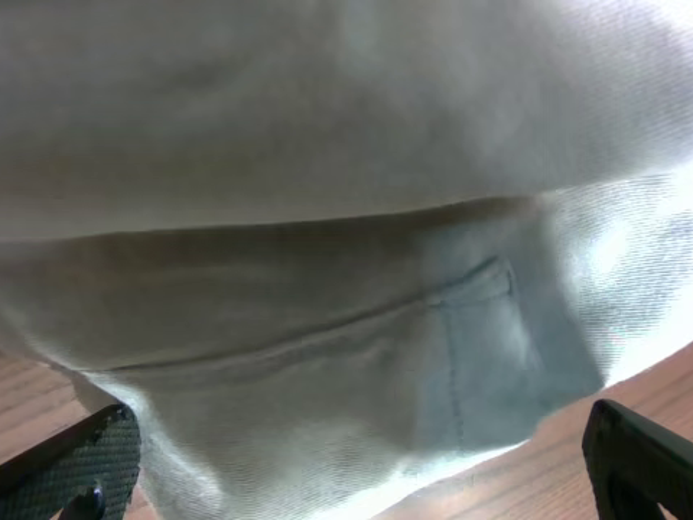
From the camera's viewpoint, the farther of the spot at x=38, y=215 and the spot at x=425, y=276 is the spot at x=425, y=276.
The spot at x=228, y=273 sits 10.3 centimeters from the camera.
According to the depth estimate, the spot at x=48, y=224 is 8.9 centimeters from the camera.
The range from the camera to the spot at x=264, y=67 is 9.0 centimeters.
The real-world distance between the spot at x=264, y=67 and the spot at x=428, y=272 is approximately 5.7 centimeters.
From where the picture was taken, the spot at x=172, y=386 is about 10.2 centimeters away.
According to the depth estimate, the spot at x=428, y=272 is 11.2 centimeters from the camera.
